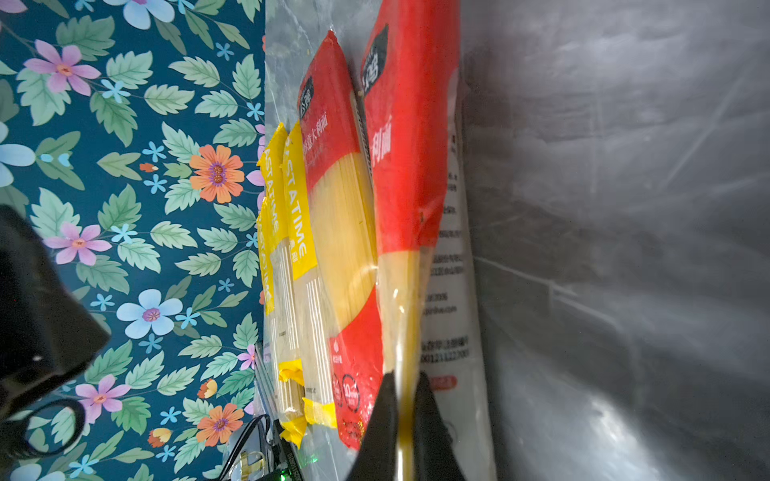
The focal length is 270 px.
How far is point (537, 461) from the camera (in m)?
0.11
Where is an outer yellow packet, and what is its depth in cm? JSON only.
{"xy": [314, 309], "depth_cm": 24.2}
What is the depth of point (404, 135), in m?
0.08
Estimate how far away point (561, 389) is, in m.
0.10
